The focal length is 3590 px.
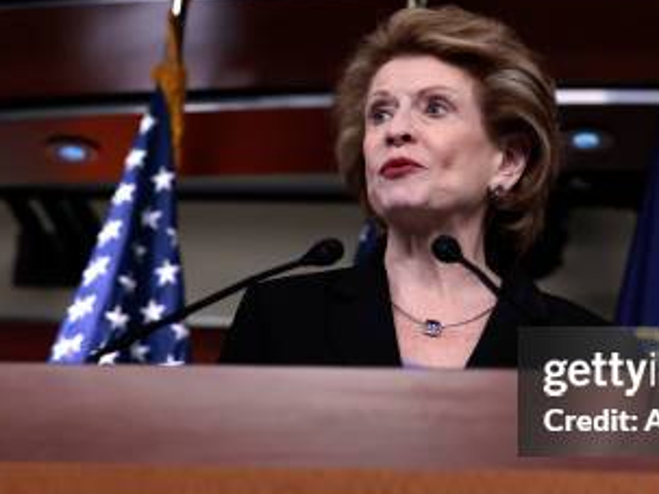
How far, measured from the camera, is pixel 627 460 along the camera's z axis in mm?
2419

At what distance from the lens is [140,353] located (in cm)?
650

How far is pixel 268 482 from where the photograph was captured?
7.94 ft

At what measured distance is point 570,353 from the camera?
3865mm

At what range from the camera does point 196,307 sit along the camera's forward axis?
11.0 ft

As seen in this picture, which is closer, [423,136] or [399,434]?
[399,434]

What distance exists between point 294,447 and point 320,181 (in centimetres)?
970

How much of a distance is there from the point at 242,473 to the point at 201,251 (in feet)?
33.8

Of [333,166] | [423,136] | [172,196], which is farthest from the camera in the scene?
[333,166]

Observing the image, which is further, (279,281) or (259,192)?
(259,192)

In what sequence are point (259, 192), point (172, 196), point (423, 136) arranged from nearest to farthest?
point (423, 136) < point (172, 196) < point (259, 192)

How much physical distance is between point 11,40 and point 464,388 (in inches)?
231

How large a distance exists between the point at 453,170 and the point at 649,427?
174cm

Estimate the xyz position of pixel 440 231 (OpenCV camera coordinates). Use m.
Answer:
(0.13, -0.02, 4.32)

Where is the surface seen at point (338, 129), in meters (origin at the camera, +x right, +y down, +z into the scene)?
(0.01, -0.16, 4.76)

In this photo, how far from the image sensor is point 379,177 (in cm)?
426

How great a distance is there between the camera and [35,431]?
2514mm

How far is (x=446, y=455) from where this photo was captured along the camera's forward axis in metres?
2.49

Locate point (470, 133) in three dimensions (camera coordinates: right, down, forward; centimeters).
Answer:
(17, -14, 441)

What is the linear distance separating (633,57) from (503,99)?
129 inches

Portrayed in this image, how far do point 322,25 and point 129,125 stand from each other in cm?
58

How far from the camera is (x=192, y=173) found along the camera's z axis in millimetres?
8875

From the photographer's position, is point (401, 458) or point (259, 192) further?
point (259, 192)
